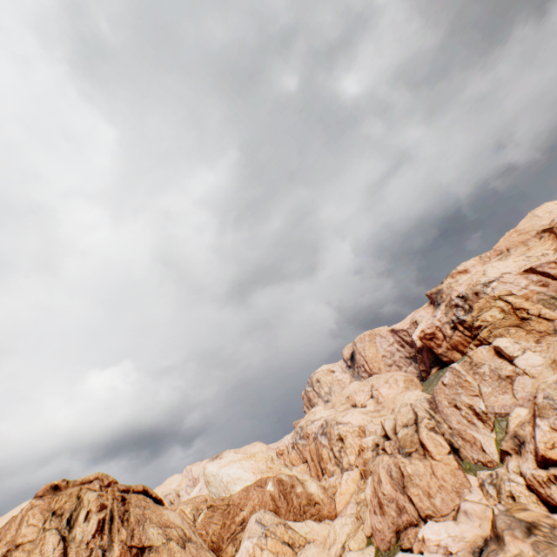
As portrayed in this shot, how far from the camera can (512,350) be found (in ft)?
88.7

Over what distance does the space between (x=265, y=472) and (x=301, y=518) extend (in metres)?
13.7

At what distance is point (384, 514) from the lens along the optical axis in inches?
1085

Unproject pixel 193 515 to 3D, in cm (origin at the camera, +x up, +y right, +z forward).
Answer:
(-5578, -1996, 6550)

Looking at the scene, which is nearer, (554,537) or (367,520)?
(554,537)

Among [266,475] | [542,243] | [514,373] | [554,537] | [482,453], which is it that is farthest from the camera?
[542,243]

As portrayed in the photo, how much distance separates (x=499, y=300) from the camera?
1254 inches

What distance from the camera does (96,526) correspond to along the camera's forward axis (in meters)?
32.1

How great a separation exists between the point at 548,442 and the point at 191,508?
254ft

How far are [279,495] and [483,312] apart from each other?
43021mm

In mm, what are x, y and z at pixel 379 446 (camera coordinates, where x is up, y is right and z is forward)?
(-19795, 11980, 32906)

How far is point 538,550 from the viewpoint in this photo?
15891mm

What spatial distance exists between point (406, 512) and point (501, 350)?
1805cm

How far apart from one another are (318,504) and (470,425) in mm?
37427

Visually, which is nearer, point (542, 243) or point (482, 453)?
point (482, 453)

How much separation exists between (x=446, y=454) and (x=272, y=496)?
3344cm

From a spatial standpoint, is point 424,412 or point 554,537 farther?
point 424,412

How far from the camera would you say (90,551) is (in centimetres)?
3053

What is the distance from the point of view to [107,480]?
42.0 meters

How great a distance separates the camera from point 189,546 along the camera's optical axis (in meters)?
37.0

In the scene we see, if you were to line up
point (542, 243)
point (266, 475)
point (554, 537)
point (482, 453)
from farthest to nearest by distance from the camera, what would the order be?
point (542, 243), point (266, 475), point (482, 453), point (554, 537)

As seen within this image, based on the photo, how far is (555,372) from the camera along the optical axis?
23.2 meters

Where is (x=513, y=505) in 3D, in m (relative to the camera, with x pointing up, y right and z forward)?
(-15.84, 16.44, 19.45)
